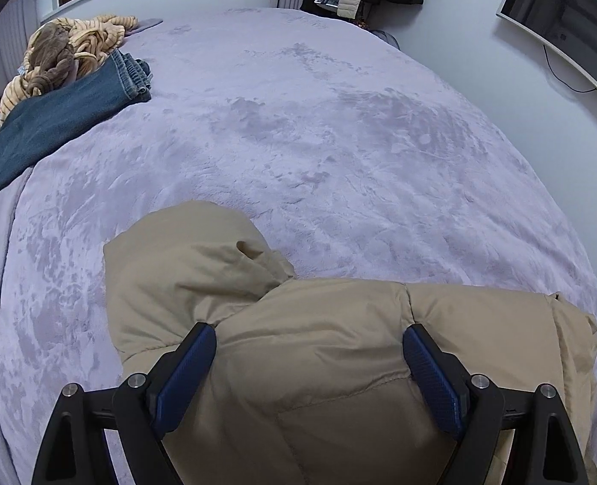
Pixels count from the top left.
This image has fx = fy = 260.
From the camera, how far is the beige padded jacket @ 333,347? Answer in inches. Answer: approximately 4.4 in
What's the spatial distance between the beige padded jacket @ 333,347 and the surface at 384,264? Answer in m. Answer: approximately 0.139 m
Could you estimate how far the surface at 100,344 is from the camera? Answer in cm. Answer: approximately 15.9 cm
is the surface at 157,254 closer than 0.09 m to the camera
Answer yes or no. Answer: no
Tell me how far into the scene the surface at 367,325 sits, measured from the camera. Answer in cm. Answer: approximately 11.9 cm
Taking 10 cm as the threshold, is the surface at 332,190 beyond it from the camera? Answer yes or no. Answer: yes
